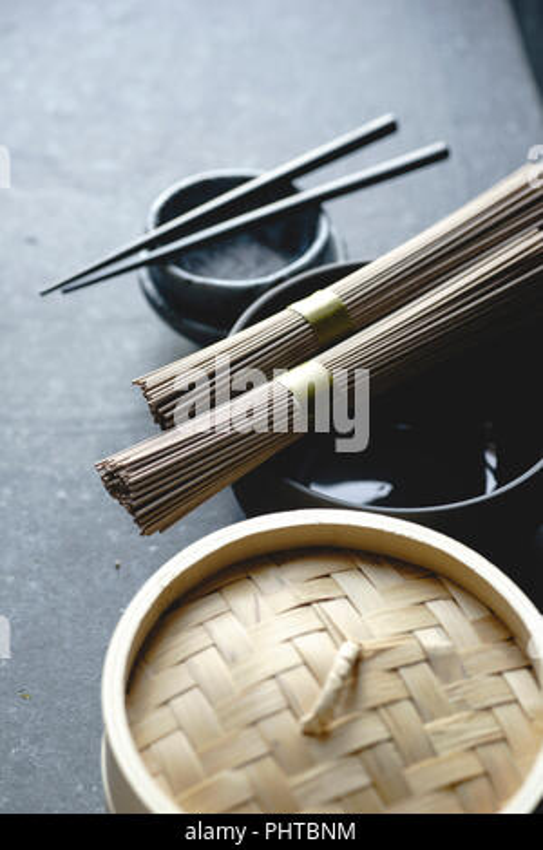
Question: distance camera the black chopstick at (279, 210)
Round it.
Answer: 80 cm

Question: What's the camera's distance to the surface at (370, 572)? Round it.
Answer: 67 cm

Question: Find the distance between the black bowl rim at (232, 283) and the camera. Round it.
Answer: 79 cm

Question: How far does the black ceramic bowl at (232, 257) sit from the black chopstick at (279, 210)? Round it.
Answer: 7 cm

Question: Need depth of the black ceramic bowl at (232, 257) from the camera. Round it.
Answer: 85 cm

